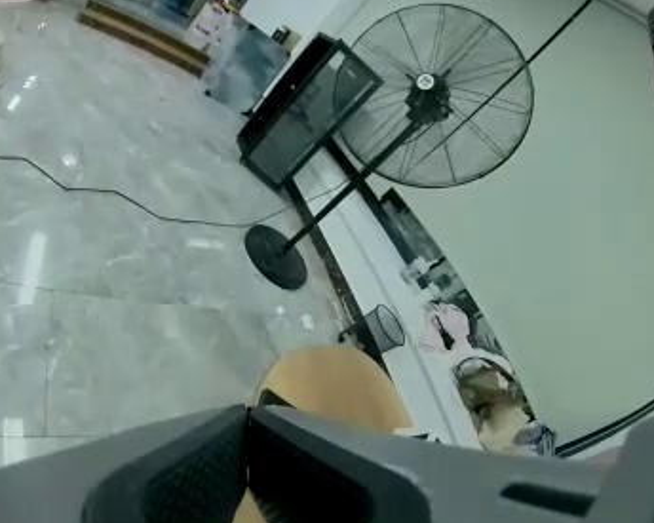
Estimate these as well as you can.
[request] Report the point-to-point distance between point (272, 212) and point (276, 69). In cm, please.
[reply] 159.2 centimetres
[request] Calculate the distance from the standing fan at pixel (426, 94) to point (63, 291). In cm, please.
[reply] 139.5 centimetres
